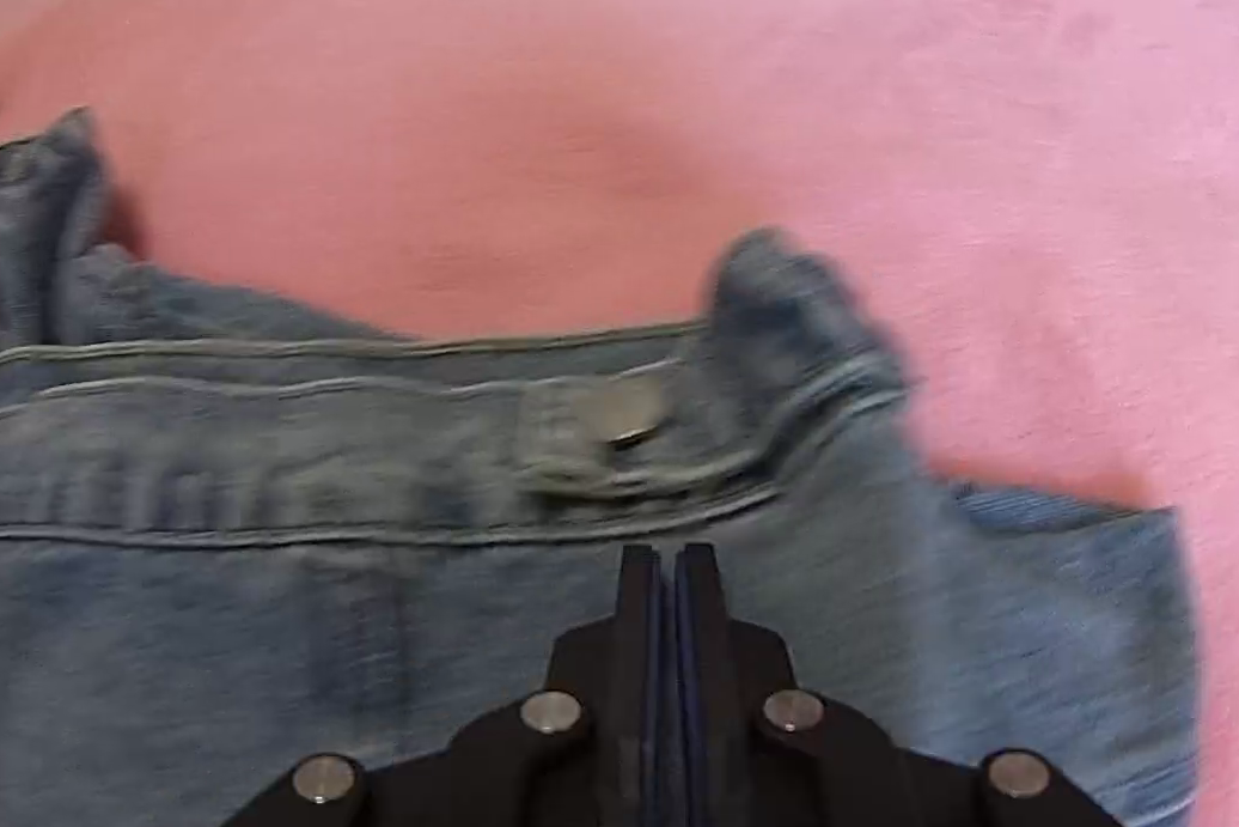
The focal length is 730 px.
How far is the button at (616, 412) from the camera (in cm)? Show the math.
Real span ~ 1.6 cm
Endpoints: (587, 422), (666, 396)
Apparent span = sqrt((666 - 587)**2 + (422 - 396)**2) = 83 px
Depth = focal length * real span / apparent span = 730 * 1.6 / 83 = 14.1 cm
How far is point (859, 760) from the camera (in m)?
0.068
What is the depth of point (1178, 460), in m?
0.137
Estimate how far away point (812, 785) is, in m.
0.068
